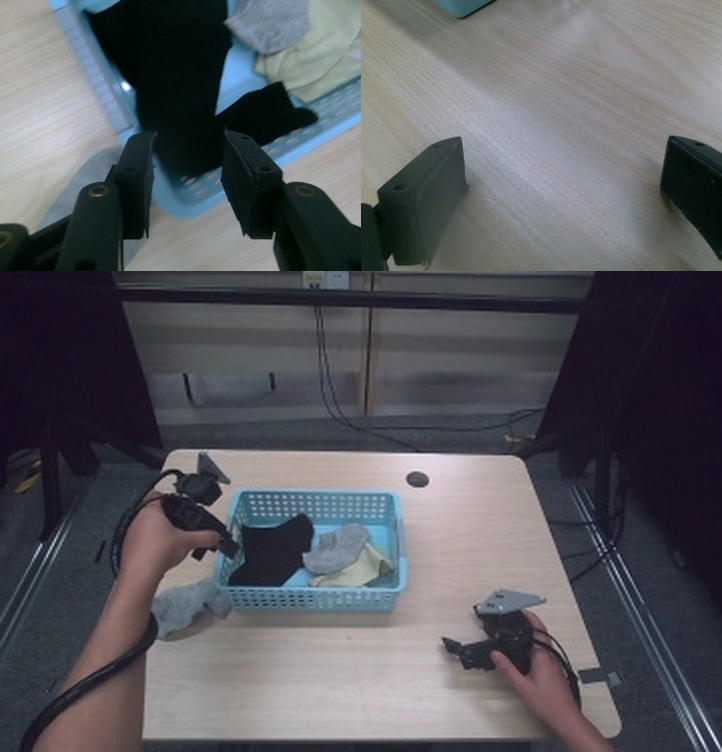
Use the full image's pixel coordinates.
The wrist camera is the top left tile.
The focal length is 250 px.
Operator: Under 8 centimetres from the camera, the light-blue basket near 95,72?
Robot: no
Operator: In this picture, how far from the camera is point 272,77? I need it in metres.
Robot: 0.238 metres
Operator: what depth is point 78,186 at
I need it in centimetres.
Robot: 21.1 centimetres
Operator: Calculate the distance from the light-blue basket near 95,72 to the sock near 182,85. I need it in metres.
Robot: 0.099 metres
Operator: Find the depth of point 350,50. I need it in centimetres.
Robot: 23.9 centimetres
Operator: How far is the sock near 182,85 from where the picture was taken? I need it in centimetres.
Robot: 22.3 centimetres
